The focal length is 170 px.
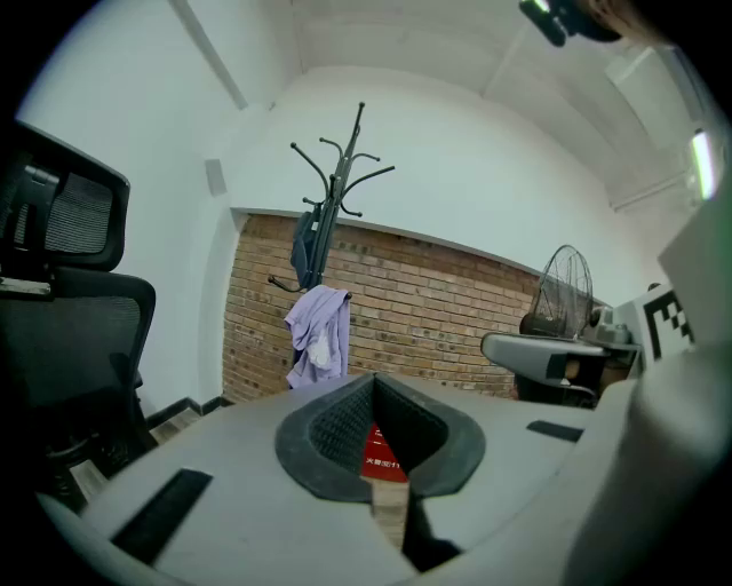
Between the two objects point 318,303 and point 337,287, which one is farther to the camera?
point 337,287

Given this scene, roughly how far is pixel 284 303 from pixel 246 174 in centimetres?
86.7

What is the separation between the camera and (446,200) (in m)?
0.835

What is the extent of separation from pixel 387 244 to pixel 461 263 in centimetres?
46.4

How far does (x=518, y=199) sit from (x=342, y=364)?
1.383 meters

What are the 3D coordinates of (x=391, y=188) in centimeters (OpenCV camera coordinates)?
(12.5, -55.0, 83.7)

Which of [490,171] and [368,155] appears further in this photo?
[490,171]

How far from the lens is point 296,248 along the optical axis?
51.7 centimetres

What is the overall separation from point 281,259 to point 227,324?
1.935ft

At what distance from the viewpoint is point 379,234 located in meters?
0.969

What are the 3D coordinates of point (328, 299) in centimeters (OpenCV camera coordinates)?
(-11.1, 2.3, 48.0)

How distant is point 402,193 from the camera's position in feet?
2.742

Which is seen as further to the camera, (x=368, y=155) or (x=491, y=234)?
(x=491, y=234)

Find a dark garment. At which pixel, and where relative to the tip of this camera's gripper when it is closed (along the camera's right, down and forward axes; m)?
[304, 247], offset (-0.216, -0.196, 0.428)

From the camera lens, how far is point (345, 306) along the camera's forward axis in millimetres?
517

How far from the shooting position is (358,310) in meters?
0.953

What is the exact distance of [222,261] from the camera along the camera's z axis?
88.9 cm

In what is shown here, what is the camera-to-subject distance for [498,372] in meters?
0.927

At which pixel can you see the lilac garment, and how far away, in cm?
(318,337), 44.8 cm
